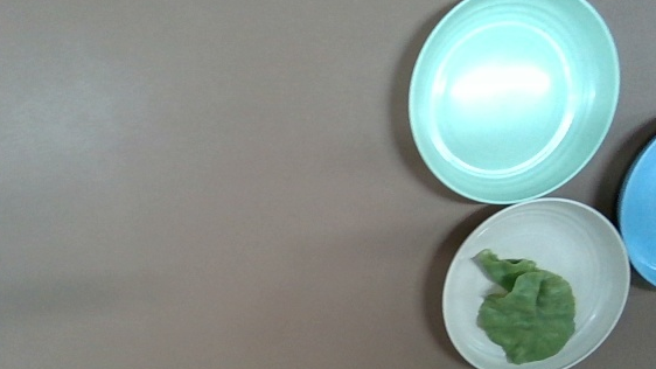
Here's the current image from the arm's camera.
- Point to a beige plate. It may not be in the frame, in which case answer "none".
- (x=579, y=252)
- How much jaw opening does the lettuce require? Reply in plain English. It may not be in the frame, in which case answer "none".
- 4.0 inches wide.
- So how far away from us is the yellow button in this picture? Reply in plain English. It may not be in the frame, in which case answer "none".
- none
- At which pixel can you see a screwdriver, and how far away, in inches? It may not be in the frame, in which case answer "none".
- none
